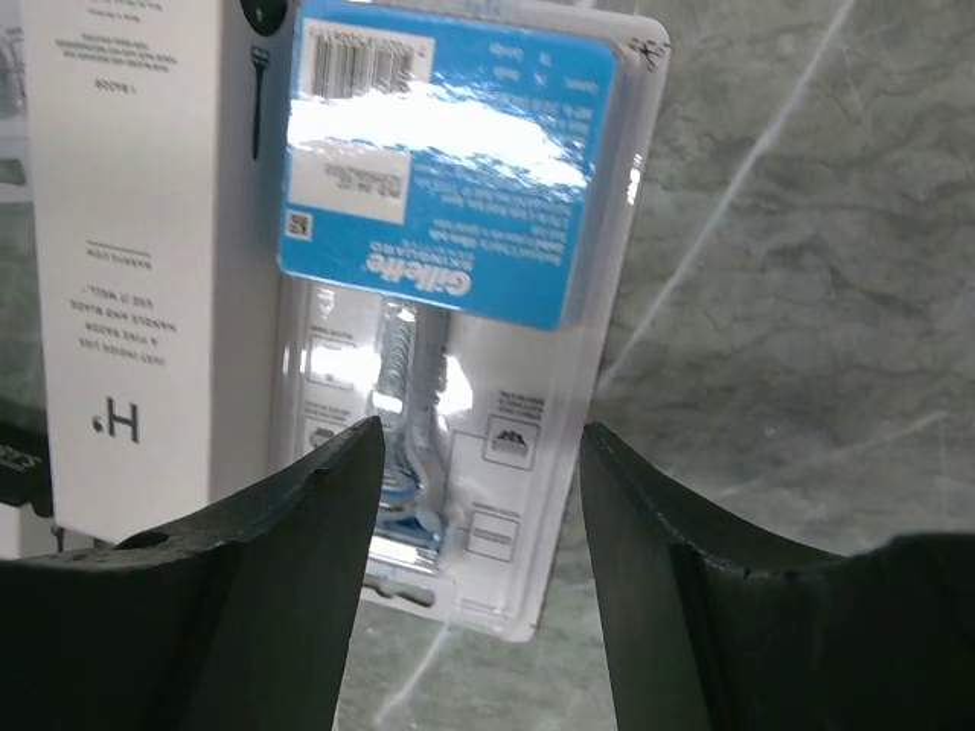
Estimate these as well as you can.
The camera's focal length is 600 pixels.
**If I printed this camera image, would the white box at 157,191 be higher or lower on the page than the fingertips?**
The white box at 157,191 is higher in the camera image.

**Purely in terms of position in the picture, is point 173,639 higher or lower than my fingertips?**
In the picture, point 173,639 appears lower than the fingertips.

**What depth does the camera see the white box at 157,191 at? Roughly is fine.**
Its depth is about 151 mm.

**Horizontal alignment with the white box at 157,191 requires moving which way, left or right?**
The white box at 157,191? left.

